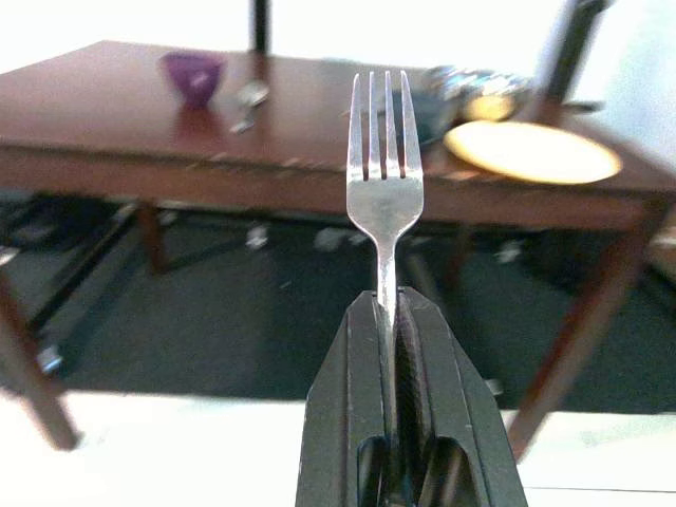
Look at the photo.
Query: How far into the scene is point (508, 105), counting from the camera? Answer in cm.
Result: It's about 67.3 cm away.
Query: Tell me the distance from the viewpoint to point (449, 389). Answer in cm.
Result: The depth is 7.1 cm.
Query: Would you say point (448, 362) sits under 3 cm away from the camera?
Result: nope
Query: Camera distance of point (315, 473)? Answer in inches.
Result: The depth is 2.5 in.
